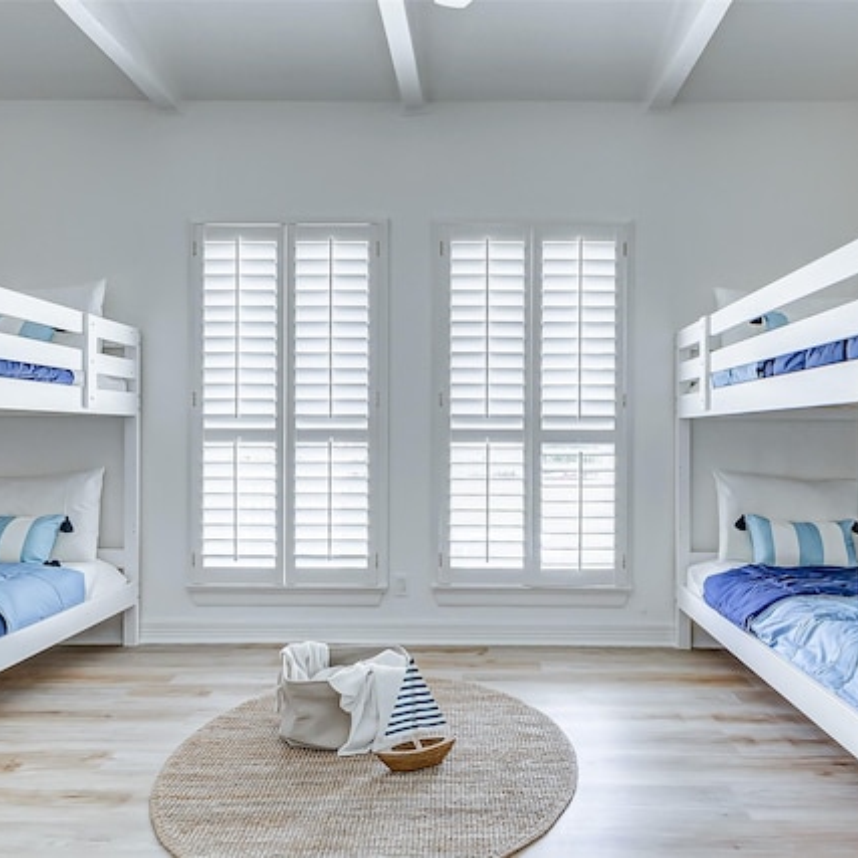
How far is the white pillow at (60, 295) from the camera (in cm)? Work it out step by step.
Endpoints: (25, 292), (107, 280)
Real span ≈ 36.1 cm
Span in the image = √((107 - 25)² + (292 - 280)²) = 83 px
Focal length ≈ 860 px
Distance from the camera = focal length · real span / span in the image = 860 · 36.1 / 83 = 374.0 cm
